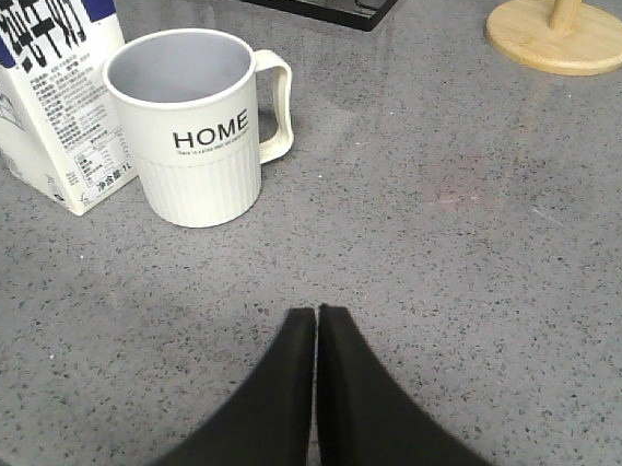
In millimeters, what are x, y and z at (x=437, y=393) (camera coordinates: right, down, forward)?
(63, 80, 271)

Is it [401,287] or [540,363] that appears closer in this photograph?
[540,363]

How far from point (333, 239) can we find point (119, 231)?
0.136m

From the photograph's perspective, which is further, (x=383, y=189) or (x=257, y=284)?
(x=383, y=189)

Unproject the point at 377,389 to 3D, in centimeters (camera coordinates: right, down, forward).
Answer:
(1.0, 2.3, 8.1)

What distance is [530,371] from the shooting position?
281 mm

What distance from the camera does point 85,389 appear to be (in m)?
0.271

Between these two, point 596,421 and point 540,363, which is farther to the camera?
point 540,363

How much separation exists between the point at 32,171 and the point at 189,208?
0.109 metres

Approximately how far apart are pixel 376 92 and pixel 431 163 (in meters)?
0.099

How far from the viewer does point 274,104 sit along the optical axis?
1.203 ft

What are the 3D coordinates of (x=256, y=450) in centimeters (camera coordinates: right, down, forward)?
(-0.6, 2.6, 6.5)

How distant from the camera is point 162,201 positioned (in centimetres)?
33.2

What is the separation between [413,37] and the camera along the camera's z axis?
0.520 m

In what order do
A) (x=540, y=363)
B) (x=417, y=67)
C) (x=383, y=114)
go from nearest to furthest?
(x=540, y=363) → (x=383, y=114) → (x=417, y=67)

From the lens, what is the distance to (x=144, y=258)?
0.327 meters

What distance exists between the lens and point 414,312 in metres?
0.303

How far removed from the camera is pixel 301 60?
0.489 metres

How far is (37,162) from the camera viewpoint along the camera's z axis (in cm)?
33.2

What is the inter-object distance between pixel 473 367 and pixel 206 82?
0.767 ft

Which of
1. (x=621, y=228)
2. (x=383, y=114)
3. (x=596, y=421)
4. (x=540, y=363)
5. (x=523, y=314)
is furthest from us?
(x=383, y=114)

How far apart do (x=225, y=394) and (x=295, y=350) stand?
19.0cm

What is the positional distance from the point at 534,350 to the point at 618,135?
0.739ft
